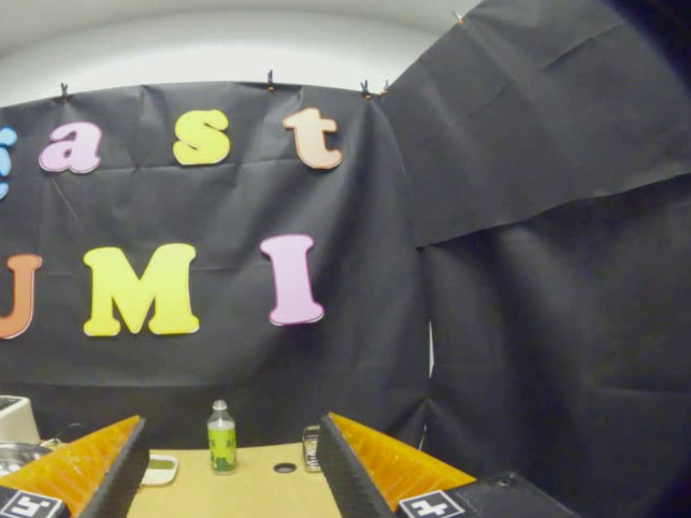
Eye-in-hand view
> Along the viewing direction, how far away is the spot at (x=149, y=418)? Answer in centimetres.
78.0
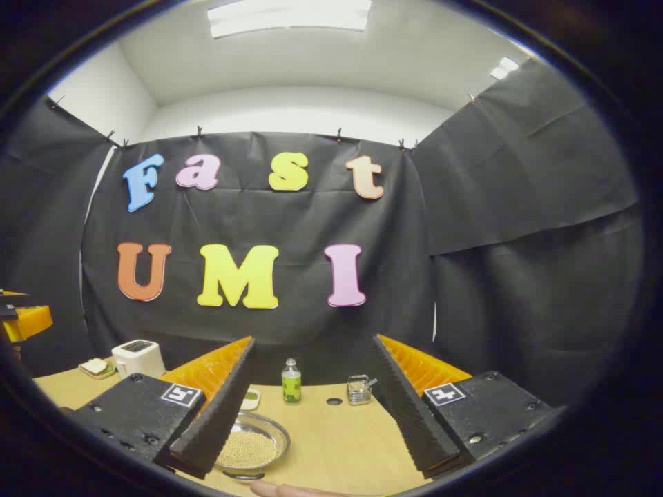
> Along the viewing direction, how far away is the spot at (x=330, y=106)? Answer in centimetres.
130.9
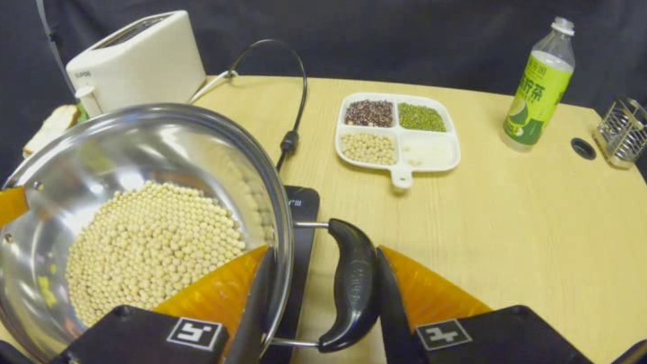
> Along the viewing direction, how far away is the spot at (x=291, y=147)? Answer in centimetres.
34.4
